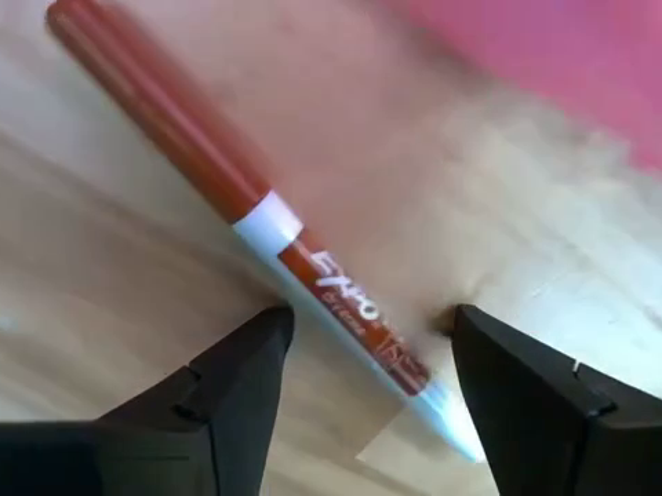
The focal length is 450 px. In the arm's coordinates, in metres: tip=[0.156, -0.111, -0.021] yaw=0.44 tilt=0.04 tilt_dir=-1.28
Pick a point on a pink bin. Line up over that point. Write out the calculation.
Pink bin: pixel (626, 83)
Going straight down, the gripper lands at: (372, 324)
Error right in the image: about 0.044 m
Error up in the image: about 0.057 m
Image right, in the arm's axes = (cos(yaw), sin(yaw)) = (cos(0.44), sin(0.44)) = (0.905, 0.426)
Image up, in the arm's axes = (-sin(yaw), cos(yaw)) = (-0.426, 0.905)
Move = error right * image right + error up * image up = 0.044 * (0.905, 0.426) + 0.057 * (-0.426, 0.905) = (0.016, 0.070) m
Goal = tip + move = (0.156, -0.111) + (0.016, 0.070) = (0.172, -0.041) m
Distance to move = sqrt(0.016^2 + 0.070^2) = 0.072 m
Lined up before the move (within 0.02 m)? 0.072 >= 0.02, so no
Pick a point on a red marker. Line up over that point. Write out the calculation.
Red marker: pixel (225, 179)
Going straight down, the gripper lands at: (372, 324)
Error right in the image: about -0.030 m
Error up in the image: about 0.040 m
Image right, in the arm's axes = (cos(yaw), sin(yaw)) = (cos(0.44), sin(0.44)) = (0.905, 0.426)
Image up, in the arm's axes = (-sin(yaw), cos(yaw)) = (-0.426, 0.905)
Move = error right * image right + error up * image up = -0.030 * (0.905, 0.426) + 0.040 * (-0.426, 0.905) = (-0.044, 0.023) m
Goal = tip + move = (0.156, -0.111) + (-0.044, 0.023) = (0.112, -0.088) m
Distance to move = sqrt((-0.044)^2 + 0.023^2) = 0.050 m
Lined up before the move (within 0.02 m)? 0.050 >= 0.02, so no
